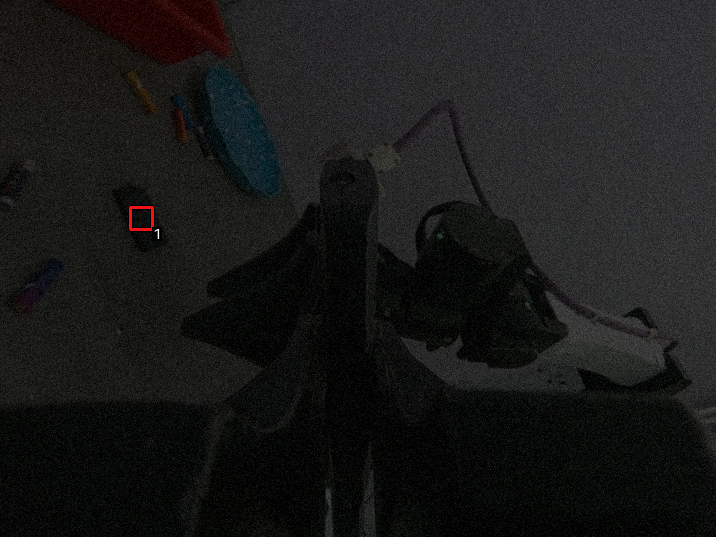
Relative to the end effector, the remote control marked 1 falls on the left.
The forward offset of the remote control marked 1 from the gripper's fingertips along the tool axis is twenty centimetres.
